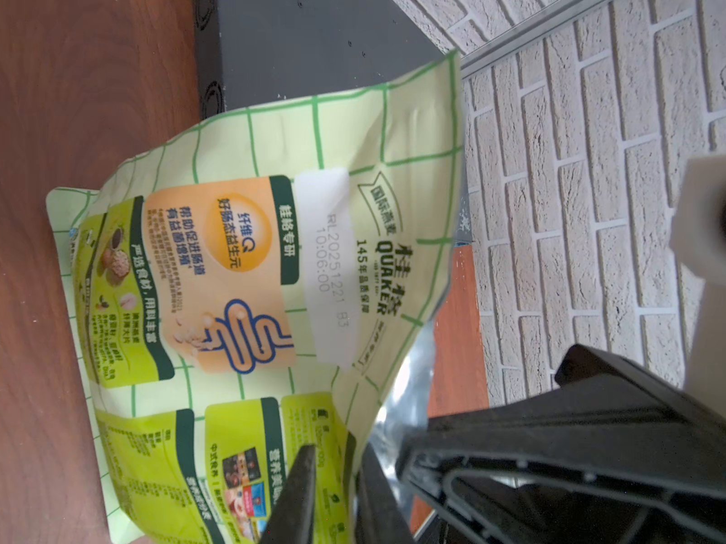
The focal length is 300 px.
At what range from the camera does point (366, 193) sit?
0.350 feet

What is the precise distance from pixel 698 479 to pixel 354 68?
36.4 centimetres

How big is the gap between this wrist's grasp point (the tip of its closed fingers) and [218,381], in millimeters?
68

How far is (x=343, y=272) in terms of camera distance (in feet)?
0.374

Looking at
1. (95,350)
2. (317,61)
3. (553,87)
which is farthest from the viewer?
(553,87)

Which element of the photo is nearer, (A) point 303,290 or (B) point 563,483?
(B) point 563,483

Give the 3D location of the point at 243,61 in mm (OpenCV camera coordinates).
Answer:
(-91, -149, 228)

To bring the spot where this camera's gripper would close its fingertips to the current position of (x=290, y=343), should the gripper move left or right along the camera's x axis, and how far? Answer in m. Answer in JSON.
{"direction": "left", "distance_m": 0.023}

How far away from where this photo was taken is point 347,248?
4.41 inches

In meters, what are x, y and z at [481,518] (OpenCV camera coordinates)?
(0.037, 0.074, 0.098)

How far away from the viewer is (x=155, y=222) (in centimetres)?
12.4

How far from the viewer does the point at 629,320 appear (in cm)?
55.8

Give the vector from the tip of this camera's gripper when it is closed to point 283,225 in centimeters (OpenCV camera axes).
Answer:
(-2.3, -7.0, 2.4)

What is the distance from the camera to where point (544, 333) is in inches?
25.17

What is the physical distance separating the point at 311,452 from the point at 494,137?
710 mm

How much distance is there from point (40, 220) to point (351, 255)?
0.633ft

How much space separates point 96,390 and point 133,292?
0.192ft

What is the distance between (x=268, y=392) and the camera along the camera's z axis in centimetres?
12.8

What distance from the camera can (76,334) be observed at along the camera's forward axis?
0.556ft

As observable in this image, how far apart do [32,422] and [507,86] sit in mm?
795

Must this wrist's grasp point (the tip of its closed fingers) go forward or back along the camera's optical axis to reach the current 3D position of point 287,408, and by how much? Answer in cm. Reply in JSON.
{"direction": "forward", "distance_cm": 3.3}

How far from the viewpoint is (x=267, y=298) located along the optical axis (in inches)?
4.82

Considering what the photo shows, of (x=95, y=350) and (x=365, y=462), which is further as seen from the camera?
(x=95, y=350)

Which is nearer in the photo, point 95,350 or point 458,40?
point 95,350

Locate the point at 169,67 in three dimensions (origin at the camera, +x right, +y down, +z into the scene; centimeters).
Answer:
(-15.0, -14.8, 22.7)

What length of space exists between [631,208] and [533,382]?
346 mm

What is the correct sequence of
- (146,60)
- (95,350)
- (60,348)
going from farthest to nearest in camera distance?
(146,60), (60,348), (95,350)
